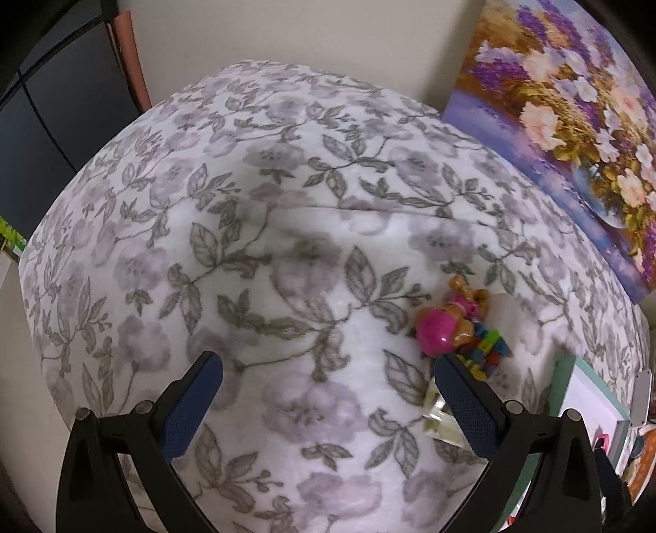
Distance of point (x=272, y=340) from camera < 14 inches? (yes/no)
Yes

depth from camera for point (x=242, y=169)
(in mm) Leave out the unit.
249

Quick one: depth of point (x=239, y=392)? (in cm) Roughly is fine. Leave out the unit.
17

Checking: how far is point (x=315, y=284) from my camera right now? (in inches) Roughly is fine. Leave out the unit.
8

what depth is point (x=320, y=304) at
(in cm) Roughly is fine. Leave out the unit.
20

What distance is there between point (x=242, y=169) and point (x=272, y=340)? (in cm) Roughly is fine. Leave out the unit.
19

